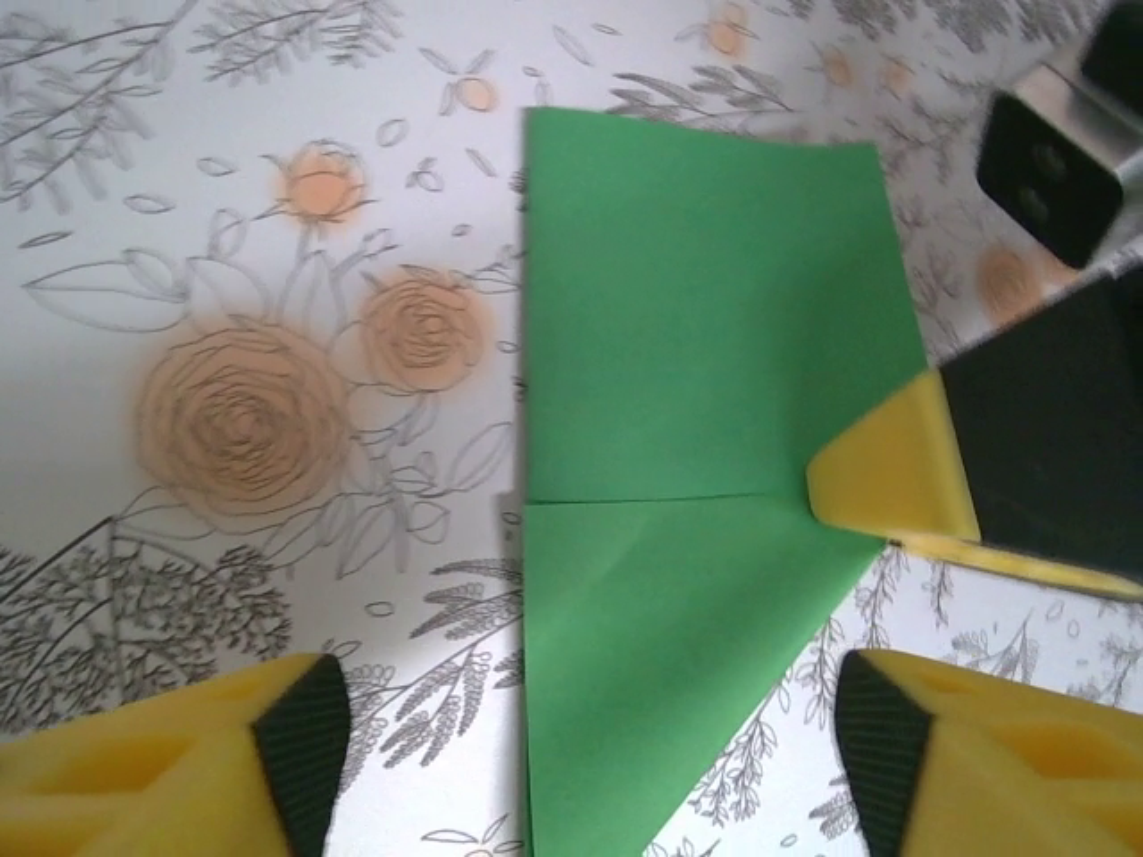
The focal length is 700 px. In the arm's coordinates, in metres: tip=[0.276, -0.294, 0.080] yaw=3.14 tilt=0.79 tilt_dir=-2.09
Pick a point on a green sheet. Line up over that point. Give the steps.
Green sheet: pixel (720, 313)
Going straight down, the gripper lands at: (458, 647)
Offset right in the image ≈ 0.070 m
Offset up in the image ≈ 0.084 m
Image right, in the arm's axes = (cos(yaw), sin(yaw)) = (cos(3.14), sin(3.14)) = (-1.000, 0.002)
Image up, in the arm's axes = (-sin(yaw), cos(yaw)) = (-0.002, -1.000)
Move = offset right × image right + offset up × image up = 0.070 × (-1.000, 0.002) + 0.084 × (-0.002, -1.000) = (-0.070, -0.084) m
New position = tip + move = (0.276, -0.294) + (-0.070, -0.084) = (0.206, -0.378) m
Length of the move = √((-0.070)² + (-0.084)²) = 0.109 m
Lined up already (within 0.02 m)? 0.109 ≥ 0.02, so no
